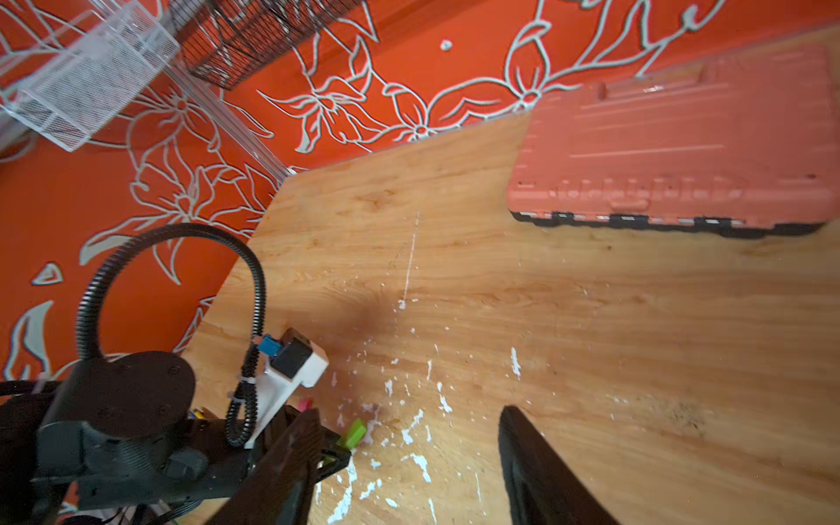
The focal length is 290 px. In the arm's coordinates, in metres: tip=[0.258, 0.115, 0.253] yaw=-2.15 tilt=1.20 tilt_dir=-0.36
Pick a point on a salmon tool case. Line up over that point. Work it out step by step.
Salmon tool case: pixel (673, 150)
Spot straight below the gripper: (544, 481)
Error right in the image: about 0.200 m
Error up in the image: about 0.244 m
Image right, in the arm's axes = (cos(yaw), sin(yaw)) = (cos(-2.15), sin(-2.15)) = (-0.547, -0.837)
Image up, in the arm's axes = (-sin(yaw), cos(yaw)) = (0.837, -0.547)
Move = error right * image right + error up * image up = 0.200 * (-0.547, -0.837) + 0.244 * (0.837, -0.547) = (0.095, -0.301) m
Goal = tip + move = (0.258, 0.115) + (0.095, -0.301) = (0.353, -0.186) m
Length of the move = sqrt(0.095^2 + (-0.301)^2) = 0.316 m
Already lined up (within 0.02 m)? 0.316 >= 0.02, so no
